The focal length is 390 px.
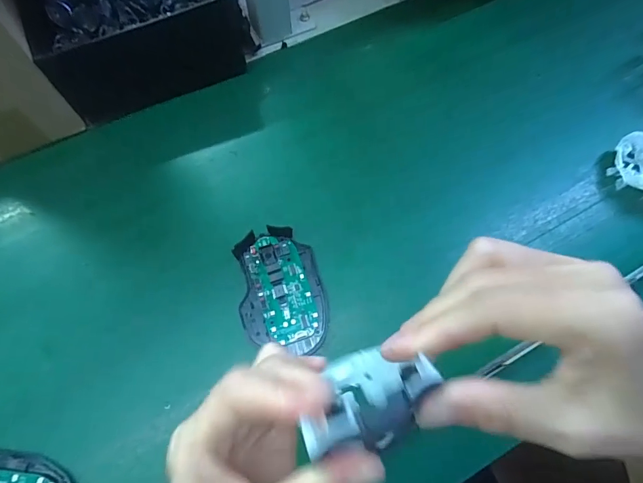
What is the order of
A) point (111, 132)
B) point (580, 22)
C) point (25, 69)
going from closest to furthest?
point (25, 69)
point (111, 132)
point (580, 22)

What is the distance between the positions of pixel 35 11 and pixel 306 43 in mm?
272

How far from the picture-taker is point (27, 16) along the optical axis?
14.52 inches

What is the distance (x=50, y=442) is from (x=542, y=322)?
1.280 feet

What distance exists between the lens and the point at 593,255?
35.4cm

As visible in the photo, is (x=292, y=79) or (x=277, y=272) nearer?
(x=277, y=272)

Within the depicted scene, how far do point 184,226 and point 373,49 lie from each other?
0.31m

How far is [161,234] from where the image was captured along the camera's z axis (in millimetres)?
442

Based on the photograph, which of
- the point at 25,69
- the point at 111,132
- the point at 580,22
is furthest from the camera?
the point at 580,22

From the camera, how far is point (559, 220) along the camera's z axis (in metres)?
0.37

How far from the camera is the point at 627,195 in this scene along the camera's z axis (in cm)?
37.9

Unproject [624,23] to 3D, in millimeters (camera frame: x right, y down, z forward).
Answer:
(360, -259, 457)

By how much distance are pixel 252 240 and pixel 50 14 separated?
30.6 centimetres

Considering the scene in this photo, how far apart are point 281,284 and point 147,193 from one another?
205 mm

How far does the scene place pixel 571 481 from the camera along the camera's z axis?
20.63 inches

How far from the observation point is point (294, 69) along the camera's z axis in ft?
1.49

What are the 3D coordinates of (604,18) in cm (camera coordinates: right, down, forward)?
(33.8, -26.6, 46.0)

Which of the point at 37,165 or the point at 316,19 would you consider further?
the point at 316,19

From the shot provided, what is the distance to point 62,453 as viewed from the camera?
33.3 centimetres

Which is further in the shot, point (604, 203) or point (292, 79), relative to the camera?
point (292, 79)

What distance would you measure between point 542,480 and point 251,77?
66.7cm

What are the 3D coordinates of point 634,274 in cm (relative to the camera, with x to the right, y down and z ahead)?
(28.9, 3.1, 35.6)

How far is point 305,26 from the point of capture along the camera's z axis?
0.45 m
